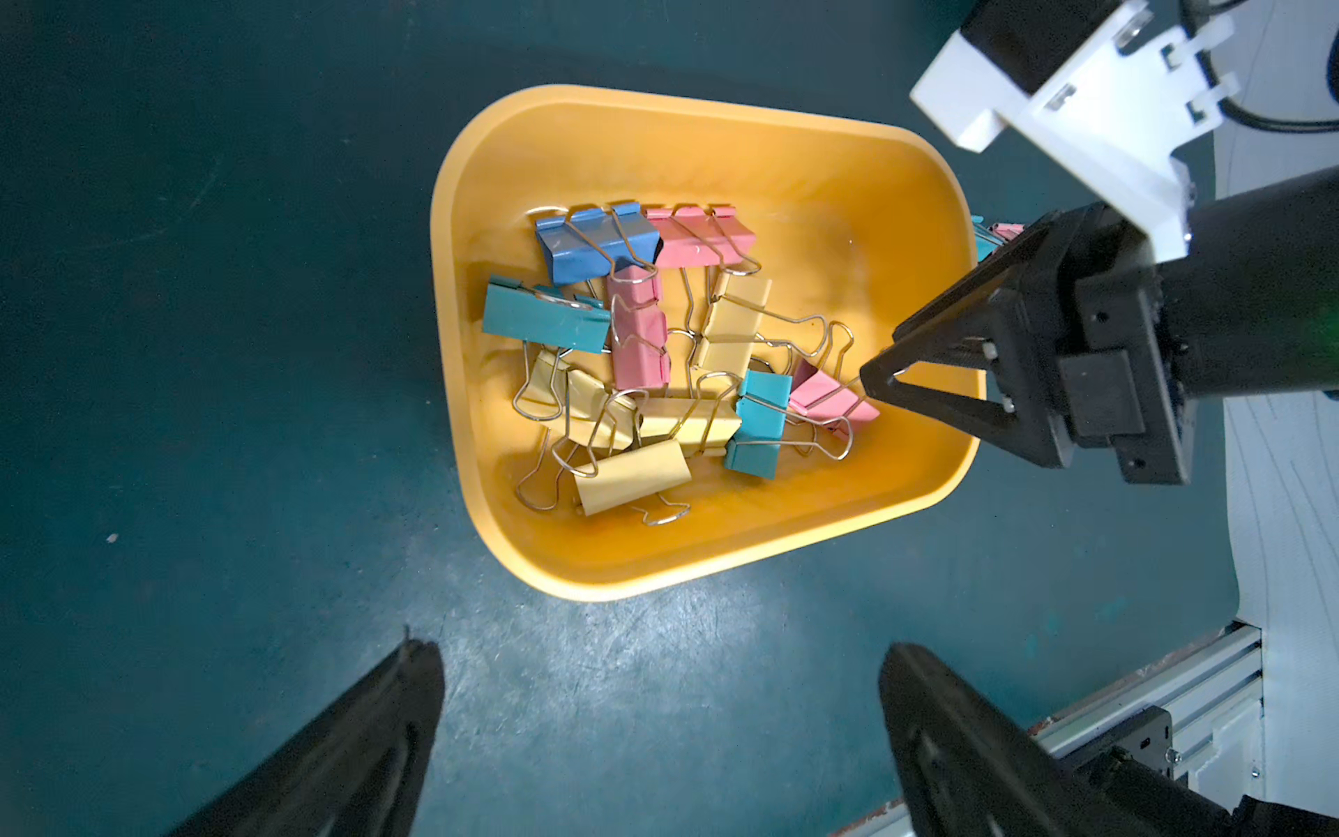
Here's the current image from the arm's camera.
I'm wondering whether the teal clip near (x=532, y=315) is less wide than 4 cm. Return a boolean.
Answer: True
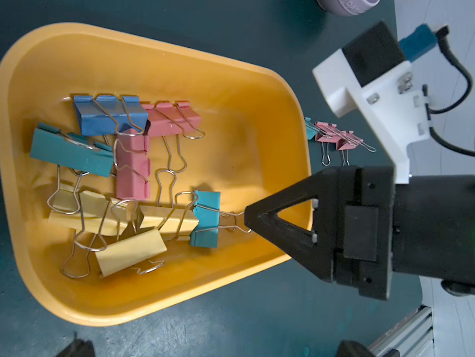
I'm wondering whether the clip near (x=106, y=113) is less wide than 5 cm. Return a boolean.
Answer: True
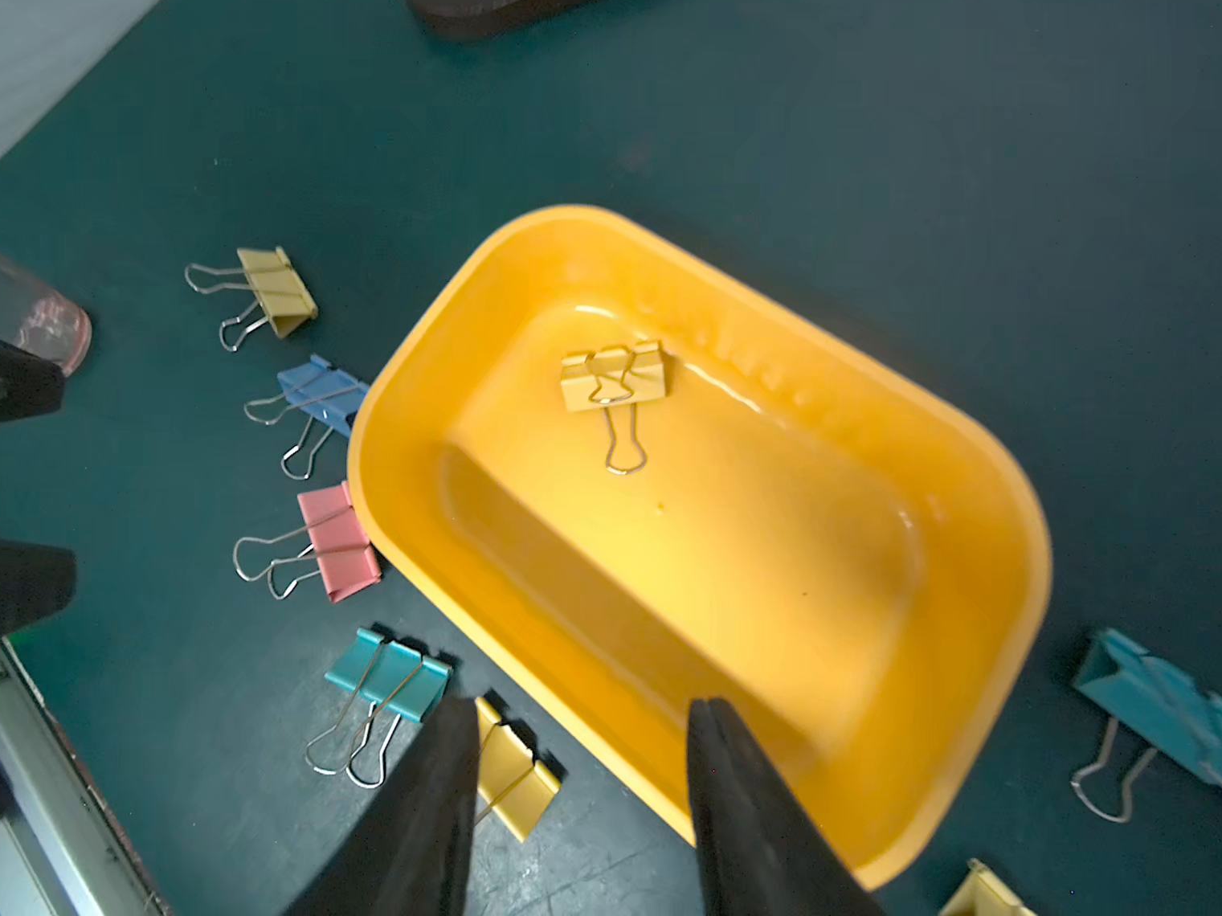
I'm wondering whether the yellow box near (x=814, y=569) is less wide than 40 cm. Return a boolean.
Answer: True
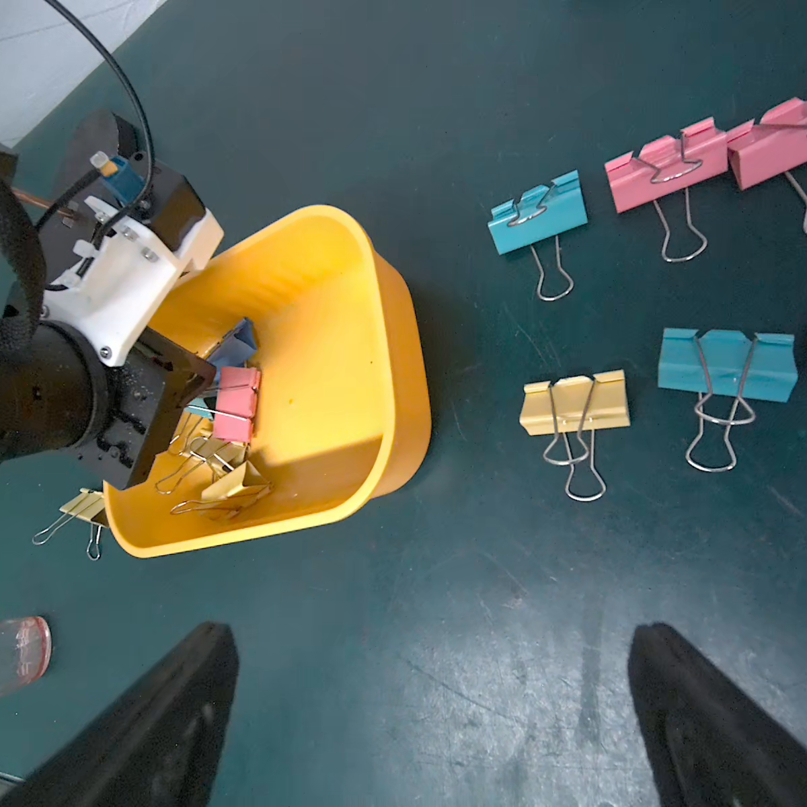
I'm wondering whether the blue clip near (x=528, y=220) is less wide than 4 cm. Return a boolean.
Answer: True
